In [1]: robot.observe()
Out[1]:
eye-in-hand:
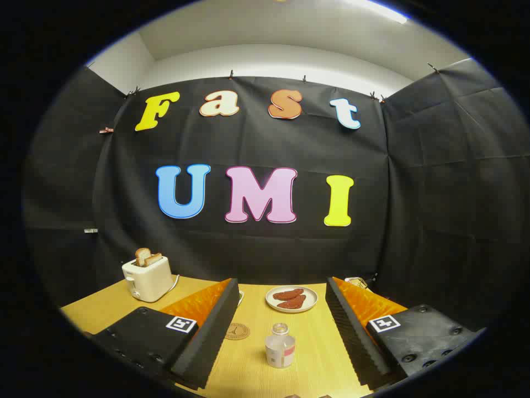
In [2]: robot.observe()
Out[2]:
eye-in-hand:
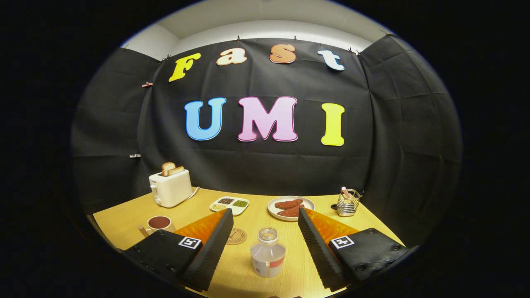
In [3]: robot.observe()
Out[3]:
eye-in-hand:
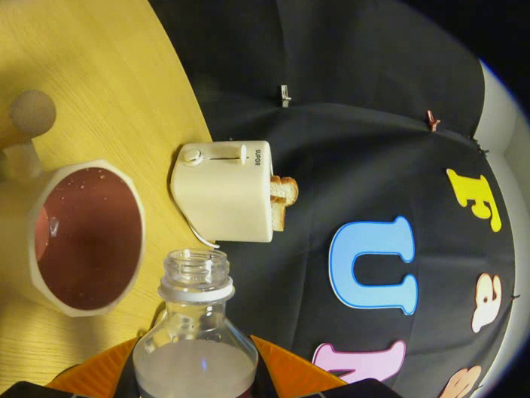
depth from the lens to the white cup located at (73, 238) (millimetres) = 125
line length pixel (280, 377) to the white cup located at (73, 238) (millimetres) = 158
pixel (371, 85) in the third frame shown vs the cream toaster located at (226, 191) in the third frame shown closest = cream toaster located at (226, 191) in the third frame shown
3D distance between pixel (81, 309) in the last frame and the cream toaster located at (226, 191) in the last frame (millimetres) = 305
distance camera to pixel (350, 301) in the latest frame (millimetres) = 596
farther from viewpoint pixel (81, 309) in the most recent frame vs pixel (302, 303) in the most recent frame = pixel (302, 303) in the most recent frame
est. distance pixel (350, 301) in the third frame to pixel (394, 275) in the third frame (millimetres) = 171
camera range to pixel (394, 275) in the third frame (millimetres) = 631
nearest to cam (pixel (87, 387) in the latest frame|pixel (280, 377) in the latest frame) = pixel (87, 387) in the latest frame
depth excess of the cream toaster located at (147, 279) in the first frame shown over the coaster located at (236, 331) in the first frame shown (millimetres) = 96
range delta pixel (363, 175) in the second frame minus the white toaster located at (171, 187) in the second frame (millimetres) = 287
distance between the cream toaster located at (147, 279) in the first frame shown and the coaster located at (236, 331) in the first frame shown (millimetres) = 367
